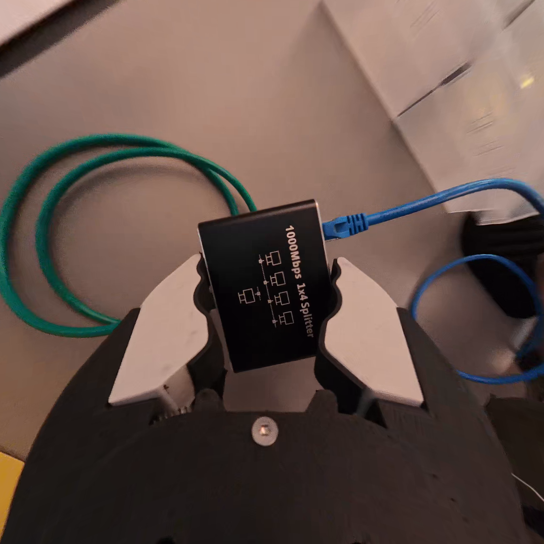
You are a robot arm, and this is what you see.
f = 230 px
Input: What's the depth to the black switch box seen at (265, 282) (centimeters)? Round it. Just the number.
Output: 12
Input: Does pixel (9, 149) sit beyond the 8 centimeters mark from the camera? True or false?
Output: True.
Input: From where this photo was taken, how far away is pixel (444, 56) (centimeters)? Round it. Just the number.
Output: 18
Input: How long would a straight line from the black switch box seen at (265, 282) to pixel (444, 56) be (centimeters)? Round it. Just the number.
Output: 23
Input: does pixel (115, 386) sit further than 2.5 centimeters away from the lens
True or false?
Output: True.
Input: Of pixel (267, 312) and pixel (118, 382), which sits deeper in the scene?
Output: pixel (267, 312)
